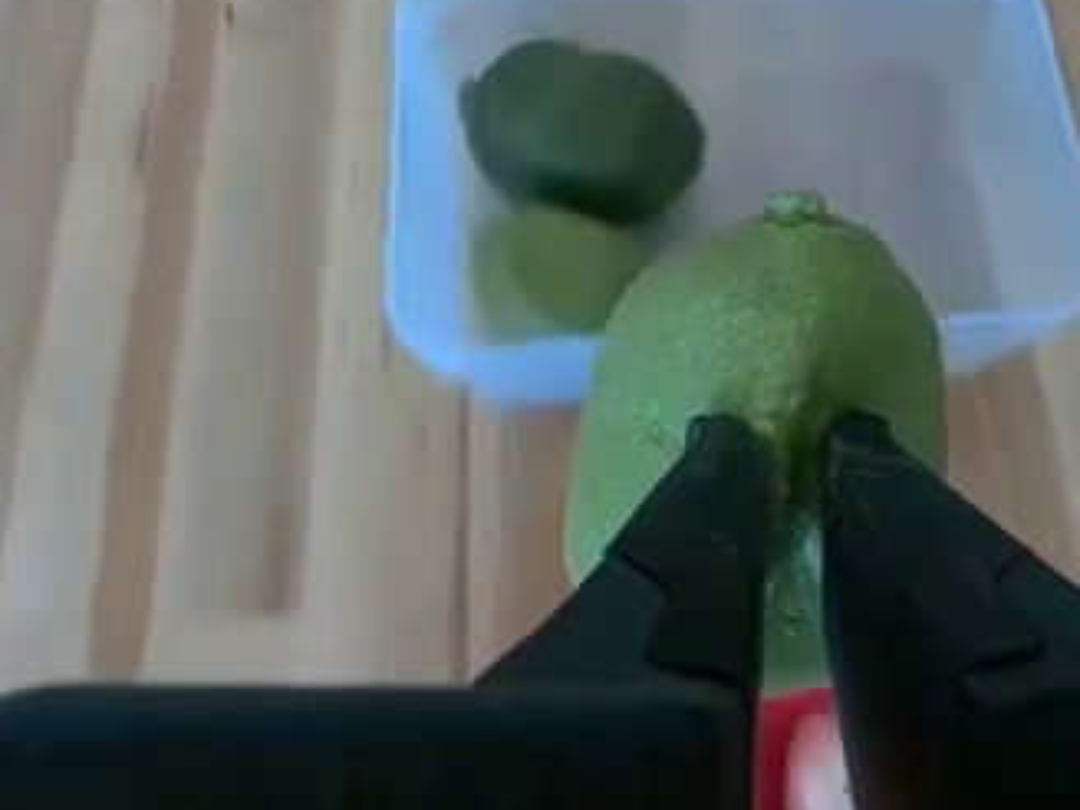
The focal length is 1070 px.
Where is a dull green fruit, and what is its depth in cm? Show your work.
Location: (558, 261)
Opposite edges: (561, 212), (561, 334)
Span in the image = 334 - 212 = 122 px
Real span ≈ 3.5 cm
Depth = focal length · real span / span in the image = 1070 · 3.5 / 122 = 30.7 cm
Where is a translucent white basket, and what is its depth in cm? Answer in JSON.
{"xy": [851, 44], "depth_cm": 37.2}
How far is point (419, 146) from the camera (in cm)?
28.3
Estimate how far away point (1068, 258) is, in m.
0.28
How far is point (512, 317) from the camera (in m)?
0.29
